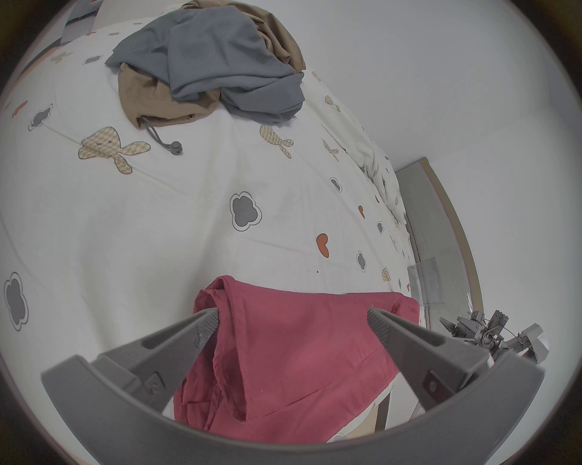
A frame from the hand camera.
| the point at column 403, row 282 distance from lens | 55.9 cm |
| nearer to lens (the point at column 328, row 308 / the point at column 348, row 221) | The point at column 328, row 308 |
| the point at column 423, row 190 distance from lens | 103.4 cm |
| camera range to the point at column 306, row 148 | 34.2 cm |
| closest between the point at column 173, row 122 and the point at column 303, row 126 | The point at column 173, row 122 |
| dist the point at column 303, row 126 to the point at column 306, row 148 | 11.3 cm |
